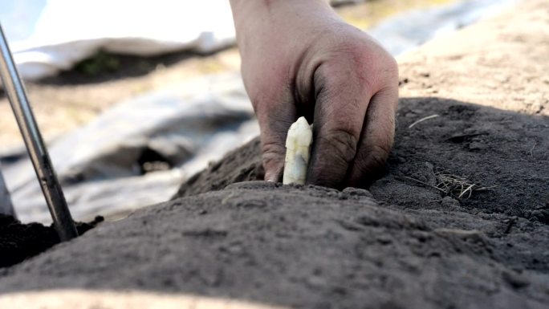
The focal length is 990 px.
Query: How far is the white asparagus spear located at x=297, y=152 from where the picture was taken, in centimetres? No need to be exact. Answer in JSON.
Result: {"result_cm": 72}
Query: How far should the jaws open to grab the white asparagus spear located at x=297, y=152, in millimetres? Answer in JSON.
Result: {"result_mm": 17}
